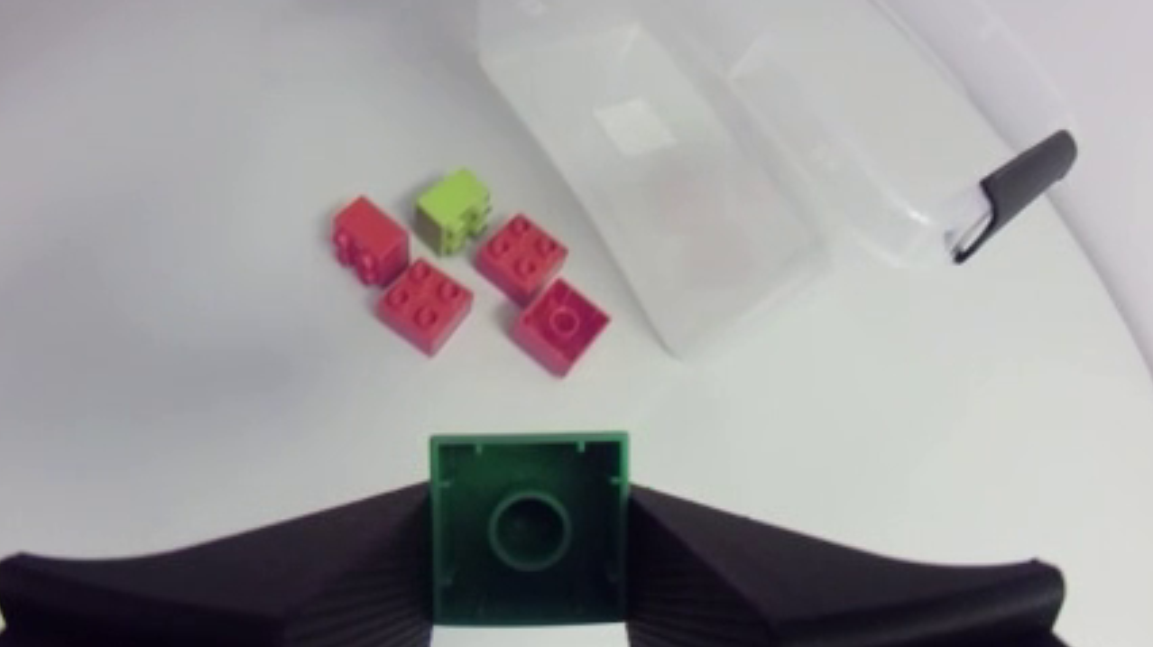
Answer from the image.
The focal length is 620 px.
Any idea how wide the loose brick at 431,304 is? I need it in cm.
About 3.4cm across.

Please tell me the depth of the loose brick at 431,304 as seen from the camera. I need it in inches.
Estimated at 10.7in.

